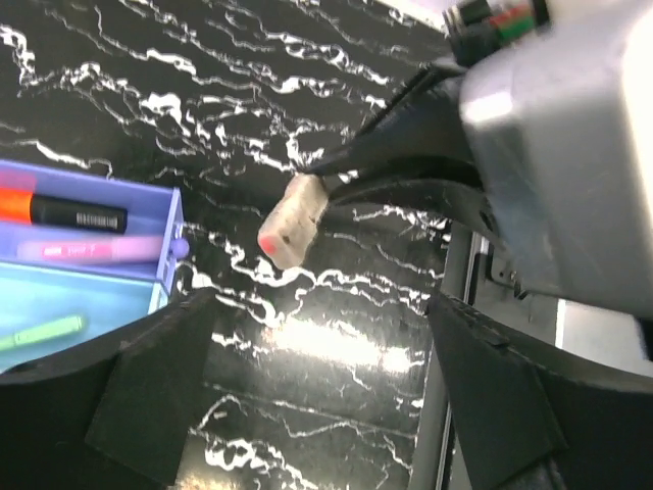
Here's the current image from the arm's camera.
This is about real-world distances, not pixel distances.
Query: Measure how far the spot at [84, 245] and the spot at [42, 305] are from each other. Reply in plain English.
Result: Measured in 3D, the distance from the spot at [84, 245] to the spot at [42, 305] is 6.1 centimeters.
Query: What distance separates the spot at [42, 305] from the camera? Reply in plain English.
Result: The distance from the camera to the spot at [42, 305] comes out to 33.4 centimeters.
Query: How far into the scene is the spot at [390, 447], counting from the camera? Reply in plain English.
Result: From the viewpoint of this photo, the spot at [390, 447] is 39.7 centimeters away.
